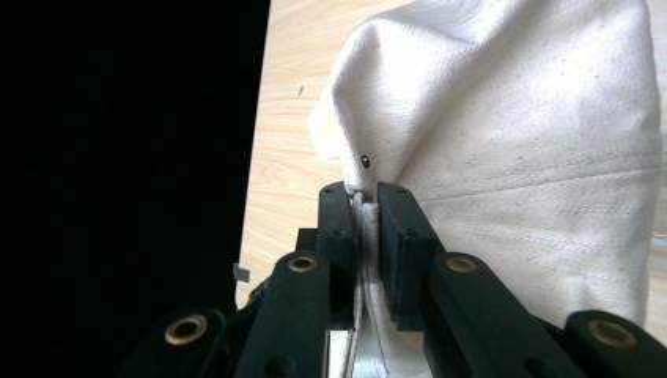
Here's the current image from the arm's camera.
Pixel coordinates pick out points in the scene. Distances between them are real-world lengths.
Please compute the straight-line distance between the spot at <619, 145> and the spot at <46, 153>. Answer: roughly 79.1 centimetres
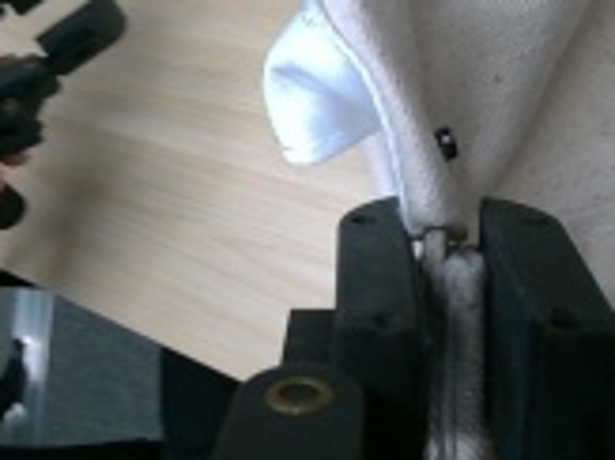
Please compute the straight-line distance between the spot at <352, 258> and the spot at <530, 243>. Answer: roughly 2.1 centimetres
